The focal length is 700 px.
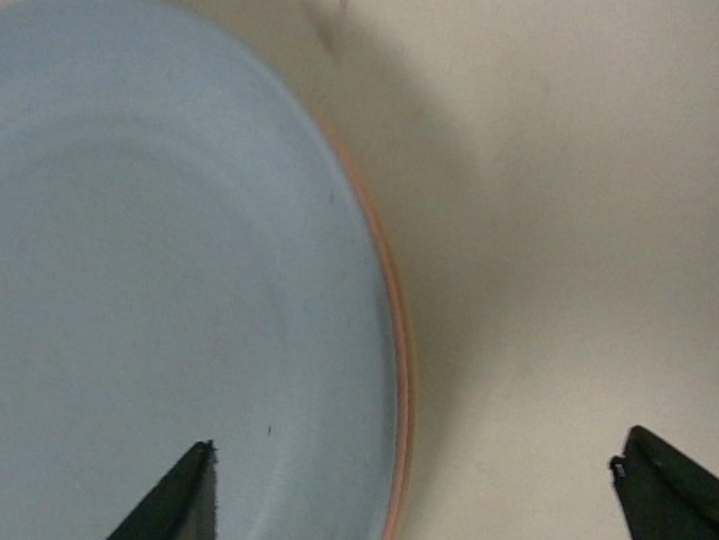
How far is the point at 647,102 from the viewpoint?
0.170 meters

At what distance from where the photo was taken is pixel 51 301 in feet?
0.708

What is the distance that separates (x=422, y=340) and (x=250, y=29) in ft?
0.351

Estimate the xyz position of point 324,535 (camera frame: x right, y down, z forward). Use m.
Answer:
(-0.009, 0.065, 0.168)

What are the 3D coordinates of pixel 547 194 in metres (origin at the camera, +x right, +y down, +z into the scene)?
(0.046, -0.019, 0.176)

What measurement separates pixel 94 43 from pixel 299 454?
13.5 centimetres

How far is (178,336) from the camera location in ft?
0.650

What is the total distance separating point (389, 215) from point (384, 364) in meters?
0.047

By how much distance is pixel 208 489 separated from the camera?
0.092m

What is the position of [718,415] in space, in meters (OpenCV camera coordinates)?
(0.079, 0.032, 0.157)

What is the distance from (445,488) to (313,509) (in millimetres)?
33

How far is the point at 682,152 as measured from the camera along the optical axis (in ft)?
0.543

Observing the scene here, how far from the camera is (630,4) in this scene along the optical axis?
17.4 cm

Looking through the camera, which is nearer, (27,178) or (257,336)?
(257,336)

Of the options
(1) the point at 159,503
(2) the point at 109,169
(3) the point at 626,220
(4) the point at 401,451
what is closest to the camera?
(1) the point at 159,503

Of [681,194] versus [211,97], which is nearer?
[681,194]

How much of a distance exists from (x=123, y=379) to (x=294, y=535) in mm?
70

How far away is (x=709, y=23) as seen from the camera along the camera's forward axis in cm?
16.7

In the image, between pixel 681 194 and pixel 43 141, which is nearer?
pixel 681 194

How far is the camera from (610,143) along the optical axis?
0.172 metres

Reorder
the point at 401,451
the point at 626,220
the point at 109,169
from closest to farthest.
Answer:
1. the point at 401,451
2. the point at 626,220
3. the point at 109,169

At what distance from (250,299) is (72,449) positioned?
0.074 metres

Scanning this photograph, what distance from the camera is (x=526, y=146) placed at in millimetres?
179
